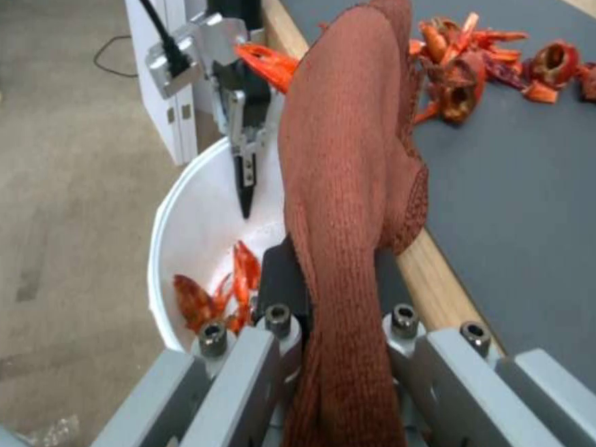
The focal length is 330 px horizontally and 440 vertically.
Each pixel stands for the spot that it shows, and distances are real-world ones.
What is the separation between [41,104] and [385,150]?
1.760 meters

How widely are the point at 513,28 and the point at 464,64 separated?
22.5 centimetres

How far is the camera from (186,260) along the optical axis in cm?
30.4

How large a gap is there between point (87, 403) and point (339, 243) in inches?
37.69

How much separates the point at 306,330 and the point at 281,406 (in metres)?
0.017

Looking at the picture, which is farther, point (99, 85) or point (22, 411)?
point (99, 85)

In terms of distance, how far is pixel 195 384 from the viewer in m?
0.078

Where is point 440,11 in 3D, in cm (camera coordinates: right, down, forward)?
(17.9, -19.9, 41.6)

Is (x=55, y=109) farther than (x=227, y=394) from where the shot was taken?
Yes

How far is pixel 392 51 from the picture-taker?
0.145m

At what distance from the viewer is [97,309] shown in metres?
0.950

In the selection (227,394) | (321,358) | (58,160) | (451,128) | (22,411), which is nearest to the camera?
(227,394)

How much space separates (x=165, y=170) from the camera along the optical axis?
128.7 cm

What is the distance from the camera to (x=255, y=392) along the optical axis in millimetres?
68

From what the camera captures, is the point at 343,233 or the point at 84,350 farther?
the point at 84,350

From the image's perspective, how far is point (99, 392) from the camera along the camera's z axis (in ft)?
2.730

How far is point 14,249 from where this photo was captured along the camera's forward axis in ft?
3.331

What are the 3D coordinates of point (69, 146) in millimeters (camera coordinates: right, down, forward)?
(-903, -229, 1298)

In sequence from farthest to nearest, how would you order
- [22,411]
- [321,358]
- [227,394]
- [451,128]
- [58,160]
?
[58,160] → [22,411] → [451,128] → [321,358] → [227,394]

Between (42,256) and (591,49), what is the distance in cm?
132.5

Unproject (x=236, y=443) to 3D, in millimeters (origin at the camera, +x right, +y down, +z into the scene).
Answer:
(-11, 30, 60)

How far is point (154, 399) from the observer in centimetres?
6.8

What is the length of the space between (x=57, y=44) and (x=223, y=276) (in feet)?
6.389
